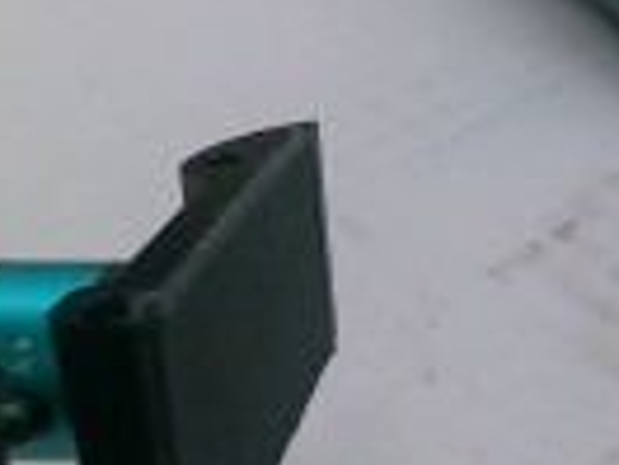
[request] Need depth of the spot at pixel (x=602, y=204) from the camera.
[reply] The spot at pixel (x=602, y=204) sits about 0.227 metres away.
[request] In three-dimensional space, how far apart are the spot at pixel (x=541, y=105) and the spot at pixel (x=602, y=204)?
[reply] ~0.039 metres
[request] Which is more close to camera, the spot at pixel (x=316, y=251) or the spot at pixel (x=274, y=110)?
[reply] Should be the spot at pixel (x=316, y=251).
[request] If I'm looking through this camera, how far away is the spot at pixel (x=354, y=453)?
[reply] About 0.183 metres from the camera.
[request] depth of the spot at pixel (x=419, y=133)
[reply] I'd estimate 0.248 metres.
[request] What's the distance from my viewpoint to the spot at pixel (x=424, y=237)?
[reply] About 0.222 metres from the camera.
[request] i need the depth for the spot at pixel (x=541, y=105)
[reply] I'd estimate 0.255 metres.
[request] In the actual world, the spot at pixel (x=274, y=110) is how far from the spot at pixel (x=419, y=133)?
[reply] Close to 0.035 metres.
